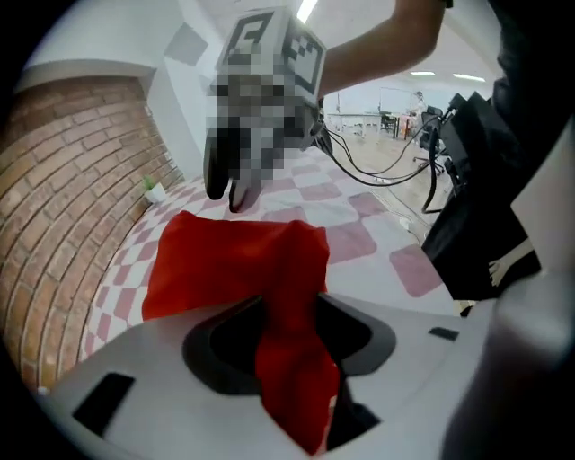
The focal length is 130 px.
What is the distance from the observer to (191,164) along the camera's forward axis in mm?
699

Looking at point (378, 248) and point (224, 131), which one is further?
point (378, 248)

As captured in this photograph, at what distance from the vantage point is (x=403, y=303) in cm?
11.3

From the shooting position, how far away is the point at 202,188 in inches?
17.08

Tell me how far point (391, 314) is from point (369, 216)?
156 millimetres

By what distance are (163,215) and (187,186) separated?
0.635 feet

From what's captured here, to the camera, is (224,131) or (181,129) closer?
(224,131)

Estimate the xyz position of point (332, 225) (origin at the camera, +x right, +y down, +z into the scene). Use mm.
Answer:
(71, -5, 211)

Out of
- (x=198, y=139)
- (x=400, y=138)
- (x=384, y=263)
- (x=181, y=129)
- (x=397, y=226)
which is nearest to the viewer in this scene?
(x=384, y=263)

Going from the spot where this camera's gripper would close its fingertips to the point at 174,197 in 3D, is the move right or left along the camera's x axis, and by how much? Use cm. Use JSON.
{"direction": "left", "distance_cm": 46.3}

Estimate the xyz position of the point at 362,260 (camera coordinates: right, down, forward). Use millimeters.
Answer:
(96, 41, 160)

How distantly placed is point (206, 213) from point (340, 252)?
310 millimetres

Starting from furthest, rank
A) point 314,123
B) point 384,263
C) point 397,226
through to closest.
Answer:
point 397,226, point 384,263, point 314,123

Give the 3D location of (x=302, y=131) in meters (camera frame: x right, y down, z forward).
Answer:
(0.014, -0.097, 0.118)

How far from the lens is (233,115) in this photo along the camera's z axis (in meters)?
0.11

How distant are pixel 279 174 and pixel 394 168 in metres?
2.46

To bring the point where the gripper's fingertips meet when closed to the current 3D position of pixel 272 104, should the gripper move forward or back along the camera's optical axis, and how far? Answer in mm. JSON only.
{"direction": "back", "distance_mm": 18}

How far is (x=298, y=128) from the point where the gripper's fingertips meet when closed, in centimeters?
15.0

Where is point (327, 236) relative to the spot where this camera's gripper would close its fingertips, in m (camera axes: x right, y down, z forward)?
(0.051, -0.042, 0.088)

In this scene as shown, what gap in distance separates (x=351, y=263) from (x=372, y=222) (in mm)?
89

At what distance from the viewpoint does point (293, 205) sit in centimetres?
26.6

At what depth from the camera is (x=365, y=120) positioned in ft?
9.71

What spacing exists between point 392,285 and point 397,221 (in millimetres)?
118

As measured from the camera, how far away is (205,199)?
36.5 centimetres

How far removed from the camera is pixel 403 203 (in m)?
1.25

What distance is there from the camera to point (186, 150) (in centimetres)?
63.3

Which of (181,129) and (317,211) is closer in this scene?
(317,211)
